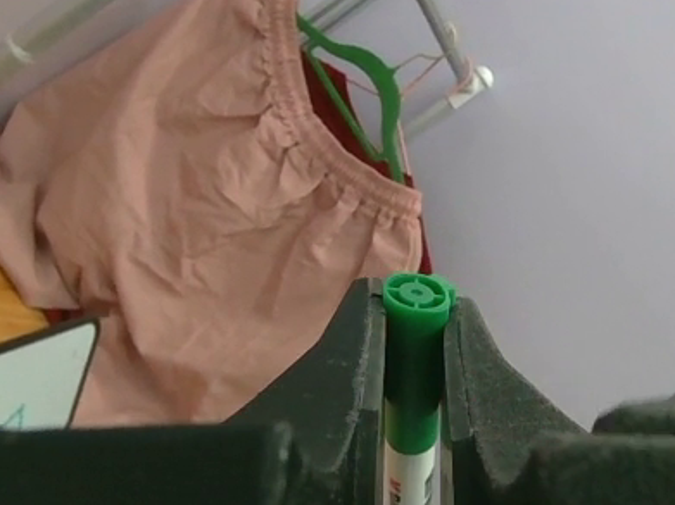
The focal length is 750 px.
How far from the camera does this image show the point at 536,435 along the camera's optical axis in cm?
7.7

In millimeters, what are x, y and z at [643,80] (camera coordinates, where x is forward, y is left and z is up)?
(860, -370, 209)

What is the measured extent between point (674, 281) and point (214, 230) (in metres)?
0.512

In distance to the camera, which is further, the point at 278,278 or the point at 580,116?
the point at 580,116

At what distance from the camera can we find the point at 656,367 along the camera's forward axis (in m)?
0.802

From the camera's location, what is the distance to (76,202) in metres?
0.827

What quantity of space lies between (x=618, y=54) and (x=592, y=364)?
38.0 centimetres

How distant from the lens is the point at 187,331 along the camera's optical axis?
0.815 metres

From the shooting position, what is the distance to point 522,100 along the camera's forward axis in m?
0.914

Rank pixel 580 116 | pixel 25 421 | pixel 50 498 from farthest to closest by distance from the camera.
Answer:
pixel 580 116
pixel 25 421
pixel 50 498

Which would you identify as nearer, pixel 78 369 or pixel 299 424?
pixel 299 424

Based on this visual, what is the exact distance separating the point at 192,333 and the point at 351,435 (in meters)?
0.756

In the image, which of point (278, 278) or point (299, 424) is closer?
point (299, 424)

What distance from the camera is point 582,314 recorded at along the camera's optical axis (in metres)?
0.843

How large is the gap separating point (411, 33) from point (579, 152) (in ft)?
0.942

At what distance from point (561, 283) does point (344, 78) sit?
0.353 metres

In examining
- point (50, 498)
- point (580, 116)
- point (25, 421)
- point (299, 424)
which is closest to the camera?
point (50, 498)

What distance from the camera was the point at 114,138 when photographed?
2.675 ft

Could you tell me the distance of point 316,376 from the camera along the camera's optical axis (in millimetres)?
97

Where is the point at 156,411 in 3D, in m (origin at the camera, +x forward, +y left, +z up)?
(0.822, 0.188, -0.167)

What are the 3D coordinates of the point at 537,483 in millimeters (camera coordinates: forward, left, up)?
(36, -10, -11)

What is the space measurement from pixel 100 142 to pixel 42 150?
0.345 feet

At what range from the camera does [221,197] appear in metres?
0.806
